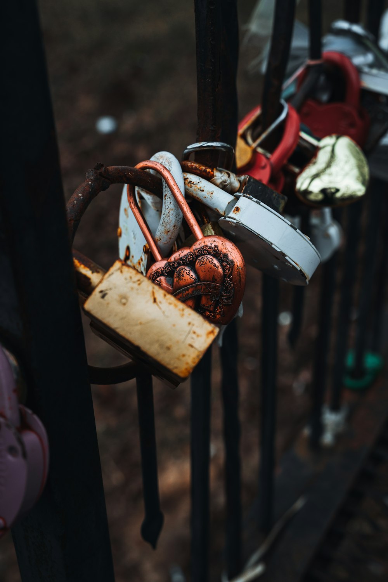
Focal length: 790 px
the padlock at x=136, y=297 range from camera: 10.3 inches
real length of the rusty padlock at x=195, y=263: 2.5 inches
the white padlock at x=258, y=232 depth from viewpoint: 11.5 inches
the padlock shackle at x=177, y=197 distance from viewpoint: 11.4 inches
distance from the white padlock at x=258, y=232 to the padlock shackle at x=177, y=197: 1.3 inches
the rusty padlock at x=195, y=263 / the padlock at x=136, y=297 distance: 1.2 inches
